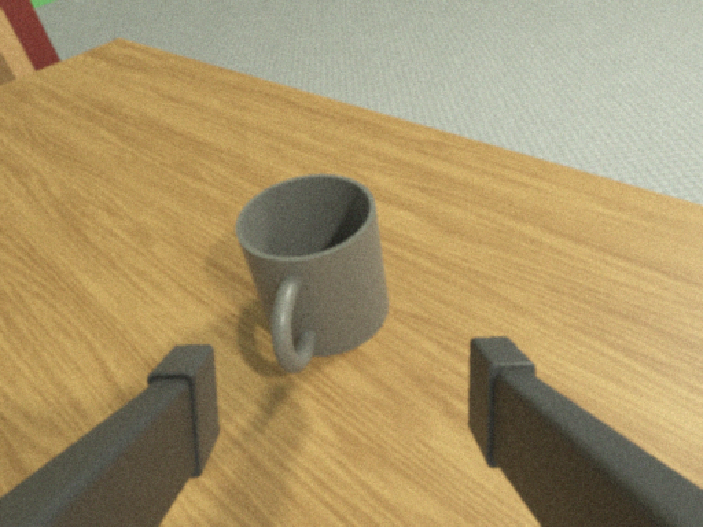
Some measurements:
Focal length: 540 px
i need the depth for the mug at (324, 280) Approx. 0.279 m.
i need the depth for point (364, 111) Approx. 0.546 m.
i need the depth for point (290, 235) Approx. 0.347 m.
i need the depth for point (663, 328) Approx. 0.300 m.
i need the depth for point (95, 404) Approx. 0.317 m.
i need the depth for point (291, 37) Approx. 2.702 m.
